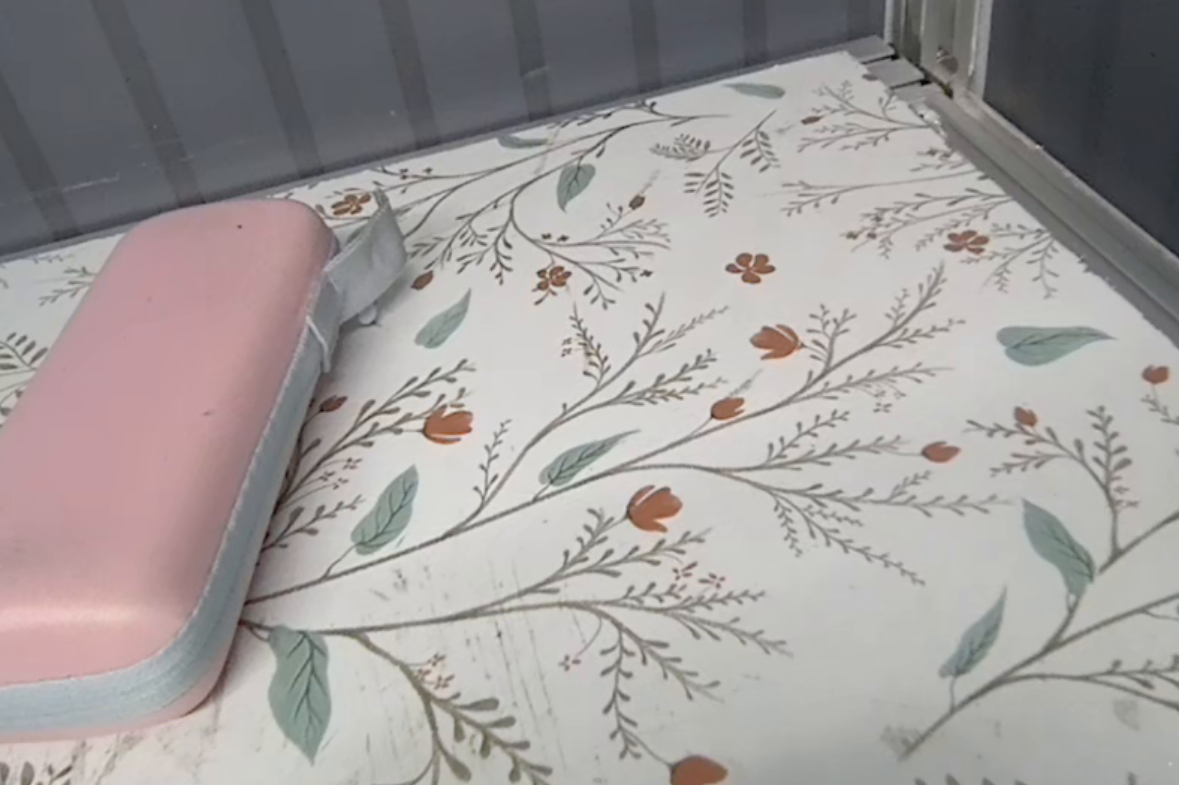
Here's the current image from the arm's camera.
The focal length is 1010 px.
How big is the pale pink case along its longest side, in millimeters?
172 mm
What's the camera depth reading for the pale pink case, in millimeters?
224 mm
